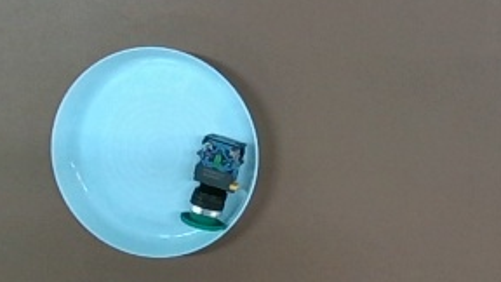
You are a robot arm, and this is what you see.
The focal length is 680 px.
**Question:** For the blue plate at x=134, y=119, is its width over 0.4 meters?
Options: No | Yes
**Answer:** No

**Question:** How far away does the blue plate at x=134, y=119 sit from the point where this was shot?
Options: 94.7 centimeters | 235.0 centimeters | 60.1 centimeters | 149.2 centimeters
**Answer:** 60.1 centimeters

